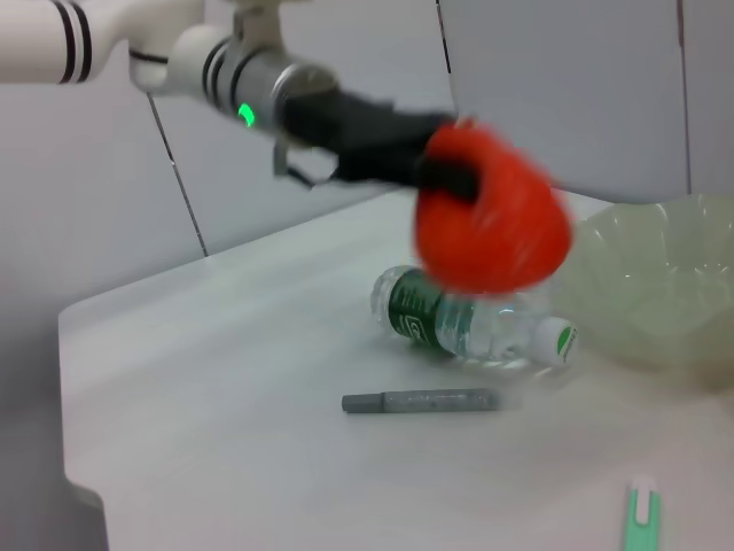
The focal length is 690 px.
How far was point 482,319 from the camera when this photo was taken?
1.659 ft

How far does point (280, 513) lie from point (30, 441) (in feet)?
2.014

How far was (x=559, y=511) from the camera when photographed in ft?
1.261

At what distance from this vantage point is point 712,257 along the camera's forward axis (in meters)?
0.583

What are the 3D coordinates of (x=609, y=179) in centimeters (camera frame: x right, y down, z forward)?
(26.3, -10.9, 78.3)

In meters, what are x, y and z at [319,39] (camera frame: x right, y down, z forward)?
(-0.072, -0.310, 0.912)

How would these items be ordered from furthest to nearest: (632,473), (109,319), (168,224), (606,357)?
(168,224) → (109,319) → (606,357) → (632,473)

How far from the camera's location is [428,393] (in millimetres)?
500

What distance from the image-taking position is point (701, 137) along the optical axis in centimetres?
65.1

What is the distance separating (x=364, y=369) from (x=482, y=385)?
0.347 feet

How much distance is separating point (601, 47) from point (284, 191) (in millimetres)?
444

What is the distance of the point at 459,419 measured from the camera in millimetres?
480

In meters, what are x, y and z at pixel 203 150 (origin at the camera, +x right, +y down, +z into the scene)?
(-0.221, -0.163, 0.901)

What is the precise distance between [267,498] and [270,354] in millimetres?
197

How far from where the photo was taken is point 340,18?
914mm

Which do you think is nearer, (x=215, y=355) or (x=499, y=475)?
(x=499, y=475)

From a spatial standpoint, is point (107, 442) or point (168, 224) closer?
point (107, 442)

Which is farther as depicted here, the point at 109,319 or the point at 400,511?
the point at 109,319

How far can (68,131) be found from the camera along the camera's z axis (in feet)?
2.706

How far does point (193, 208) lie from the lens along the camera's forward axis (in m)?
0.916

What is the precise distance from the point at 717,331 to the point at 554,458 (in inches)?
5.25

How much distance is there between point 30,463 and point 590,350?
74.8cm

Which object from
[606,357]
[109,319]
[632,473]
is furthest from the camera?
[109,319]
